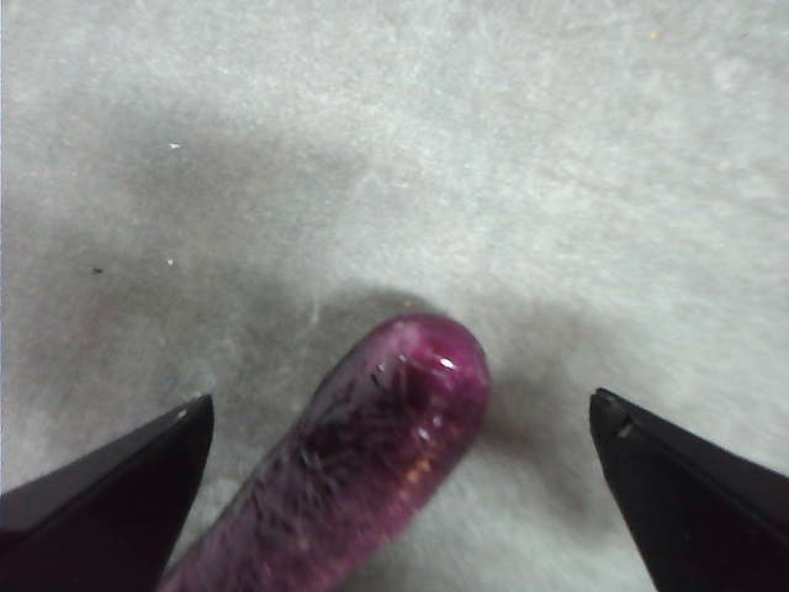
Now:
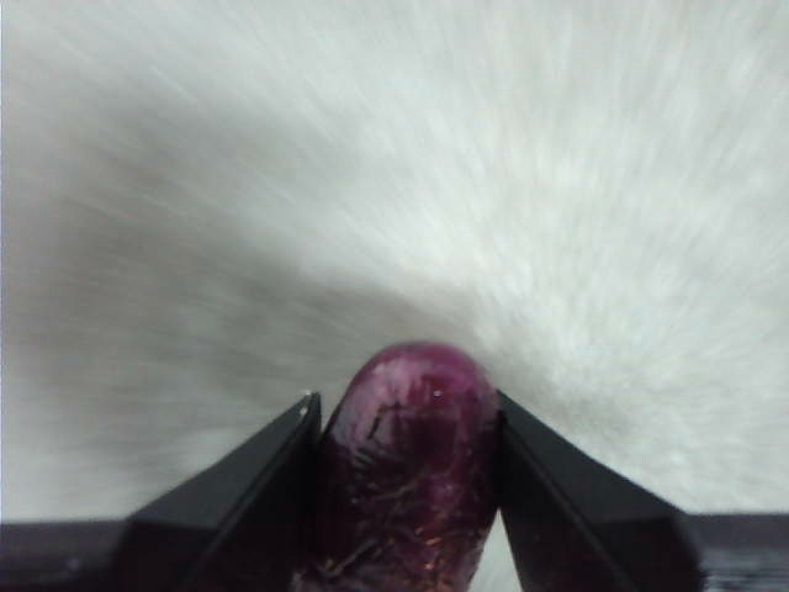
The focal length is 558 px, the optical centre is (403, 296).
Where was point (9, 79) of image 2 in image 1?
[15, 149]
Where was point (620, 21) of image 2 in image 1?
[594, 36]
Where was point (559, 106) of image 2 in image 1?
[539, 126]
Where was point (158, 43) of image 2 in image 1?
[151, 103]
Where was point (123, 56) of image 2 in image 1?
[120, 117]
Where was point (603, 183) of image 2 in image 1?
[591, 198]
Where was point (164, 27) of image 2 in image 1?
[155, 87]
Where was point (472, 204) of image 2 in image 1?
[462, 230]
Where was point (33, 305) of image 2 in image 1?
[52, 363]
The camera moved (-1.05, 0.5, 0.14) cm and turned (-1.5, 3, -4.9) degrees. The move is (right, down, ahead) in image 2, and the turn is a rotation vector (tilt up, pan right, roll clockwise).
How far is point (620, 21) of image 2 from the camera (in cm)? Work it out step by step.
In image 1: (594, 36)
Lens distortion: small
Without the rotation = (594, 36) rotated by (1.5, -3, 4.9) degrees = (586, 39)
Parallax in x = 586 - 620 = -34 px
Pixels from centre = 586 - 403 = 183 px
Depth = (focal length × move right - pixels from centre × move ahead) / parallax = (558 × (-1.05) - 183 × 0.14) / (-34) = (-585.9 - 25.62) / (-34) = -611.52 / (-34) = 18.0 cm
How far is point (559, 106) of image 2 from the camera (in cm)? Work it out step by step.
In image 1: (539, 126)
Lens distortion: small
Without the rotation = (539, 126) rotated by (1.5, -3, 4.9) degrees = (524, 123)
Parallax in x = 524 - 559 = -35 px
Pixels from centre = 524 - 403 = 121 px
Depth = (focal length × move right - pixels from centre × move ahead) / parallax = (558 × (-1.05) - 121 × 0.14) / (-35) = (-585.9 - 16.94) / (-35) = -602.84 / (-35) = 17.2 cm
